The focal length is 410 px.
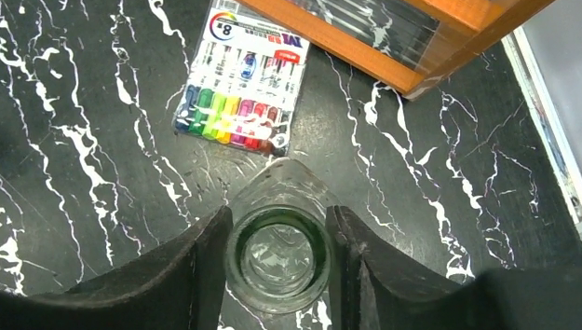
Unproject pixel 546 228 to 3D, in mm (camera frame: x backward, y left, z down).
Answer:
(-364, -236, 59)

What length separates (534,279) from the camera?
0.109 ft

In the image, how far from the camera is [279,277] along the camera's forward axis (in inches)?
5.18

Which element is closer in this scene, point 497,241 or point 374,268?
point 374,268

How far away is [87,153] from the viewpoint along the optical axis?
368mm

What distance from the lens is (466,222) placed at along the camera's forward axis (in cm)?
36.5

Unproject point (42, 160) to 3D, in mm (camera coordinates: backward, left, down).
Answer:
(-367, 224, -4)

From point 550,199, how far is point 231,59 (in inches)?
12.59

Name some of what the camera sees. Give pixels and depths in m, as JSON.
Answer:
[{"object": "wine bottle", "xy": [277, 264], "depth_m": 0.131}]

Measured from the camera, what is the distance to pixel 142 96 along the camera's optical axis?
1.215 ft

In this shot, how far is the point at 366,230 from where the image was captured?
0.116 meters

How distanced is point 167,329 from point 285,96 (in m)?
0.305

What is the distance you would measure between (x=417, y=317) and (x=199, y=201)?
33.6cm

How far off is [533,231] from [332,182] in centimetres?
19.1

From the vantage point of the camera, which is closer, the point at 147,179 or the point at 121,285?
the point at 121,285

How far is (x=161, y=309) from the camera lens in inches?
2.54

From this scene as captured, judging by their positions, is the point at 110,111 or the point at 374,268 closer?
the point at 374,268

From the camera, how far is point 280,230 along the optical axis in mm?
131
